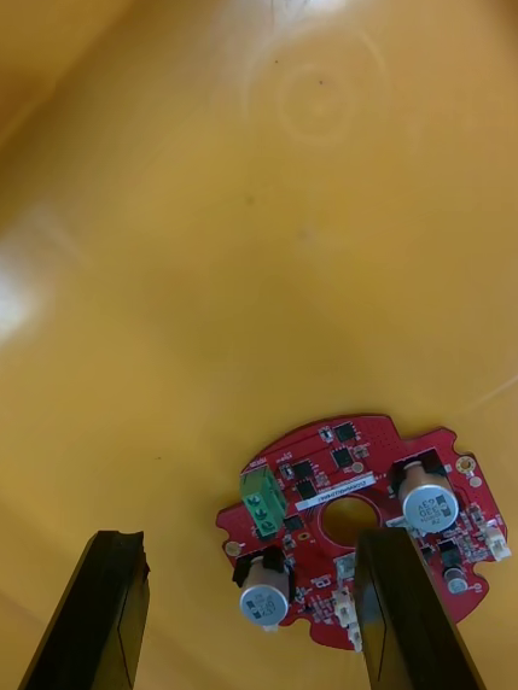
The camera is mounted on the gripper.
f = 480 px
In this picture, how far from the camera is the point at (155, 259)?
13.6 cm
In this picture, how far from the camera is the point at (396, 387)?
14.9 cm
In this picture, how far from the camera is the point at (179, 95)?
11.8 cm
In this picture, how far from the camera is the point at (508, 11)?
10.7 cm
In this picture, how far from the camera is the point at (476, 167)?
12.1 cm
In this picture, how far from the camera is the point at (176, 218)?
13.1 cm
